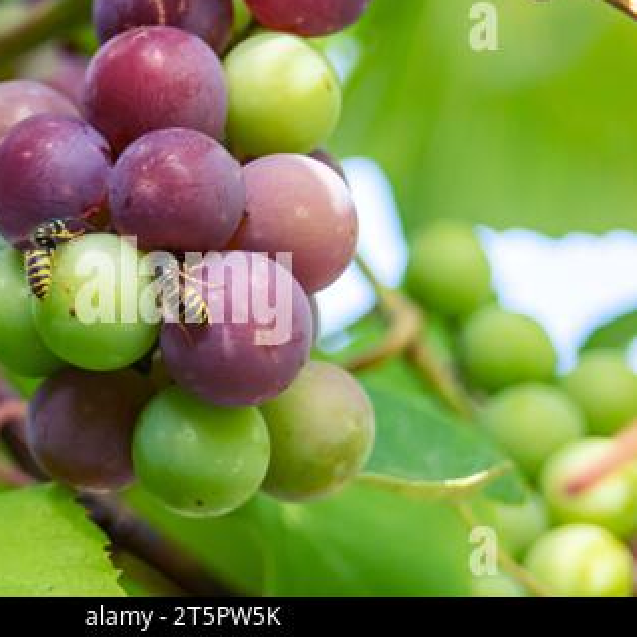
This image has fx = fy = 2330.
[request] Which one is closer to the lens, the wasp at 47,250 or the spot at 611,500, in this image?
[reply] That would be the wasp at 47,250.
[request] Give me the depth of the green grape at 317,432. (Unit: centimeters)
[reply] Around 35.5 centimeters.
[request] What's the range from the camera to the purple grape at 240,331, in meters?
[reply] It's 0.335 meters away.
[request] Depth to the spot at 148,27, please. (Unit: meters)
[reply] Approximately 0.356 meters.
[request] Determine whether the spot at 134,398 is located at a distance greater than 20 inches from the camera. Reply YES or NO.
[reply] NO.
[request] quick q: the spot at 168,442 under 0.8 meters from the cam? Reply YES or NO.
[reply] YES.
